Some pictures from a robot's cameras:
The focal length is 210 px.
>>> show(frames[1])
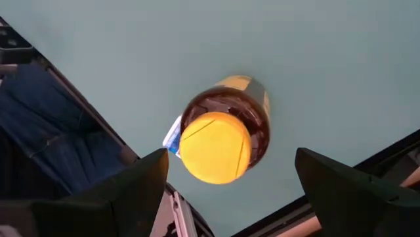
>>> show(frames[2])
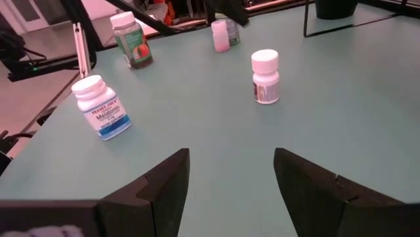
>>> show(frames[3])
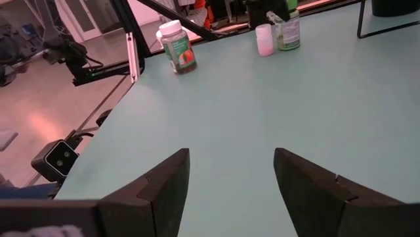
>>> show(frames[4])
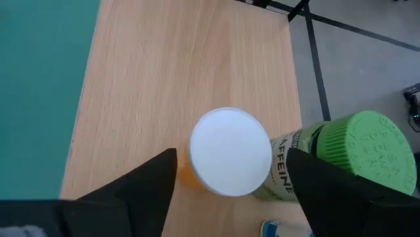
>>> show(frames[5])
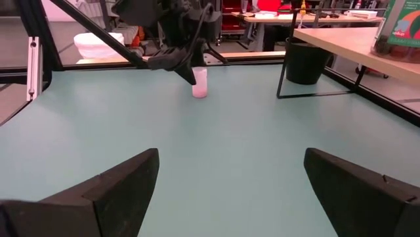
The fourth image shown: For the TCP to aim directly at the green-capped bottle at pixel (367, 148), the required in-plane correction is 59 mm right and 11 mm up.
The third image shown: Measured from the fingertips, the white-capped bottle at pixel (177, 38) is 432 mm away.
